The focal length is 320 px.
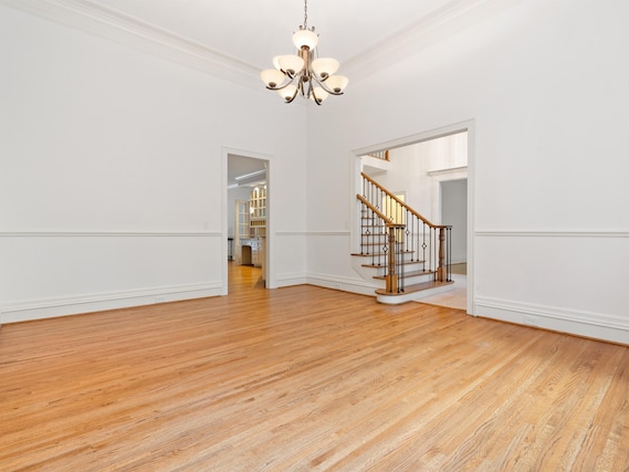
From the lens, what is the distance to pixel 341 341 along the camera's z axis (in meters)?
3.00

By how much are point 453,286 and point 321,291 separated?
2.47 metres

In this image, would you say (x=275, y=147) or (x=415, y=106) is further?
(x=275, y=147)

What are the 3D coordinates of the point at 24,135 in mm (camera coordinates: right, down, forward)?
(-3363, -1171, 3855)

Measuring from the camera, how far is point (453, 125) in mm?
4022

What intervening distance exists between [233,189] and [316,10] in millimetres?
9504

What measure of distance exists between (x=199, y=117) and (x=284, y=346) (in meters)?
3.96

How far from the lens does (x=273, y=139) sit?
598 centimetres

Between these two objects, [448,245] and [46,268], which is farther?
[448,245]

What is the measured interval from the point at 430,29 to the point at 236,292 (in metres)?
4.99

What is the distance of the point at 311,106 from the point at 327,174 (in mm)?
1474

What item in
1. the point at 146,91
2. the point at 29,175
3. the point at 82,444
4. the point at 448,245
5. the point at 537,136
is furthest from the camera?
the point at 448,245

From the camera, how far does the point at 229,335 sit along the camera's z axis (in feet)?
10.6

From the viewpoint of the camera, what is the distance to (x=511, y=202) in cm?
353

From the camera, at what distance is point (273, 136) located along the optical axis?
5985mm

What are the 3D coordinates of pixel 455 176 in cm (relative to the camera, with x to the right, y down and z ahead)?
(337, -142, 736)

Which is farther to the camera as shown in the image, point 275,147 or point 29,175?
point 275,147

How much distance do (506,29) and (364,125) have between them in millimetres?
2313

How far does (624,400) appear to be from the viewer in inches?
72.8

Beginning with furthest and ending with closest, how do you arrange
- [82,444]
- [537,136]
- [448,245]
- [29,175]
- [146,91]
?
1. [448,245]
2. [146,91]
3. [29,175]
4. [537,136]
5. [82,444]

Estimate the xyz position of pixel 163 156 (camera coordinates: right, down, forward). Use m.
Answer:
(-2.23, -1.18, 4.80)

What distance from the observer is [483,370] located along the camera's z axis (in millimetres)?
2299

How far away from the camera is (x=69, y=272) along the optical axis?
4.13 metres
